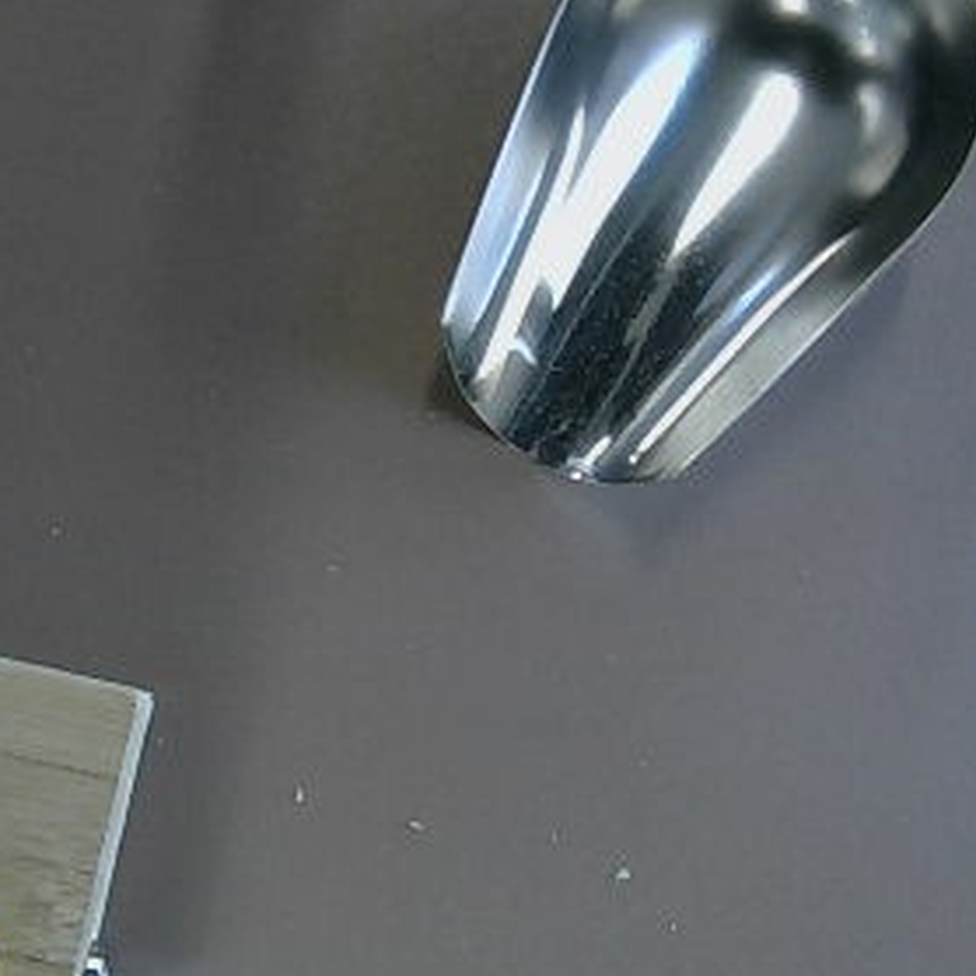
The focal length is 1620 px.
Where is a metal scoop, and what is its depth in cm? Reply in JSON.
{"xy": [722, 145], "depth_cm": 37.5}
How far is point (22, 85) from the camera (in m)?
0.393
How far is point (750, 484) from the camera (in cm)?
39.8
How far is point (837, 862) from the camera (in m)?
0.397
